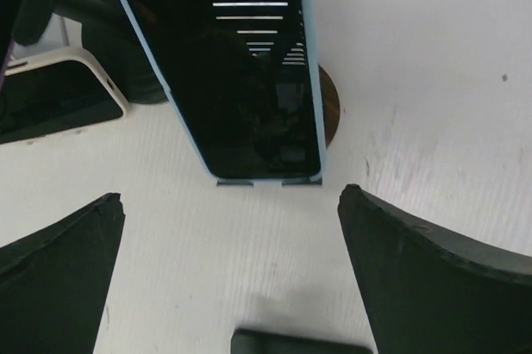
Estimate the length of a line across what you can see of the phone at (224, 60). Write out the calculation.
Real size ~ 7.5 cm
Edges: (153, 68), (315, 51)
Size in the image = sqrt((315 - 153)**2 + (68 - 51)**2) = 163 px
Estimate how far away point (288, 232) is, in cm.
29.8
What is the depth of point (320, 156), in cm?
21.3
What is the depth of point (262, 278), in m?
0.306
